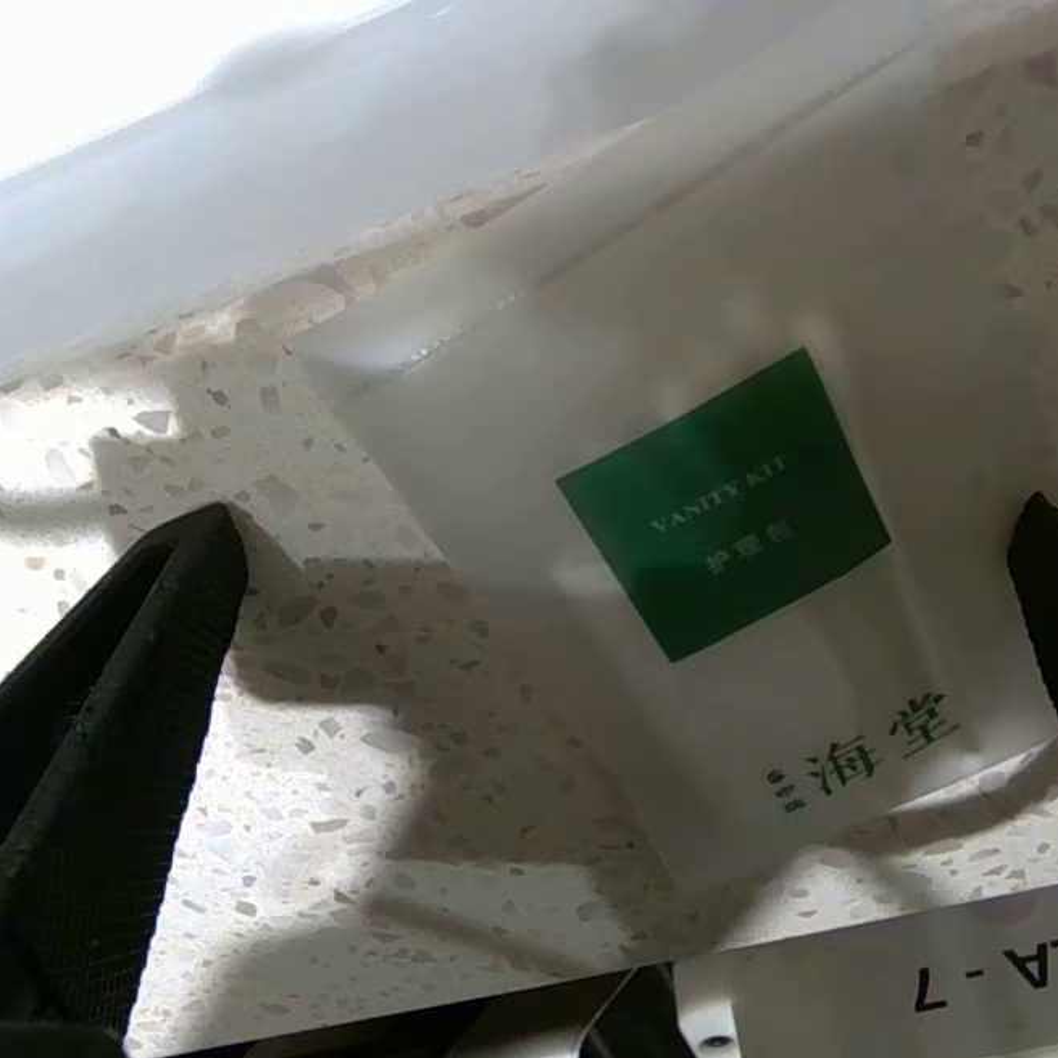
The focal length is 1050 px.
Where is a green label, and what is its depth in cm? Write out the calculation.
Position in the image: (723, 505)
Edges: (615, 573), (847, 448)
Size in the image = √((847 - 615)² + (573 - 448)²) = 264 px
True size ≈ 3.0 cm
Depth = focal length · true size / size in the image = 1050 · 3.0 / 264 = 11.9 cm
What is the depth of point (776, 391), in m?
0.11
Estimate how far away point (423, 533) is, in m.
0.12
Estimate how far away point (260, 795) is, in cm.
15.5
